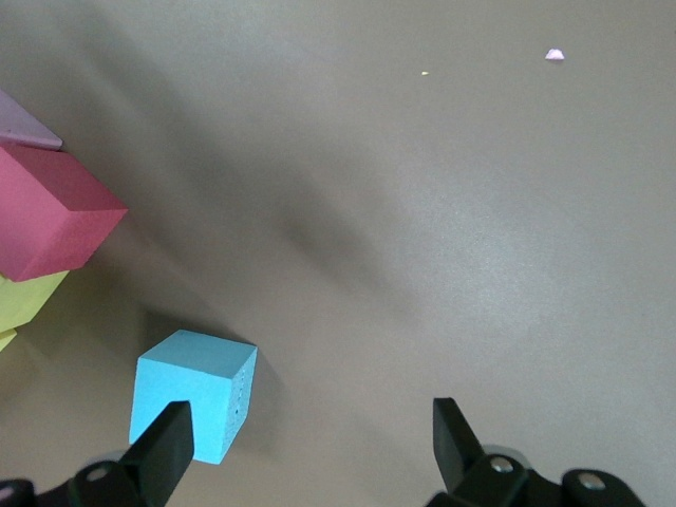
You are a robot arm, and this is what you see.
Taken left-right from the claw, the sky-blue block near column 205, row 370 is located 2.7 inches left.
In the left-right direction, the yellow block near column 5, row 337 is displaced from the claw by 9.6 inches left.
The approach depth from the fingertips to the yellow block near column 5, row 337 is about 5.8 inches.
